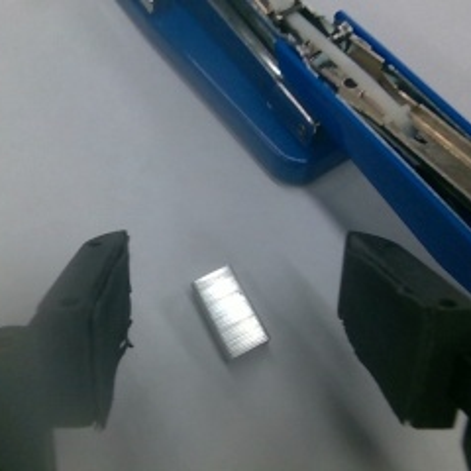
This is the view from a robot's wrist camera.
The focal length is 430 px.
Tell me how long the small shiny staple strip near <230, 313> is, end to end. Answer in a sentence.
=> I'd guess 2.4 centimeters.
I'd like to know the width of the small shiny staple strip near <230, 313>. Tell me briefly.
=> Somewhere near 1.3 centimeters.
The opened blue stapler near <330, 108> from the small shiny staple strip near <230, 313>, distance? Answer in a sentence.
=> It comes to 6.3 centimeters.
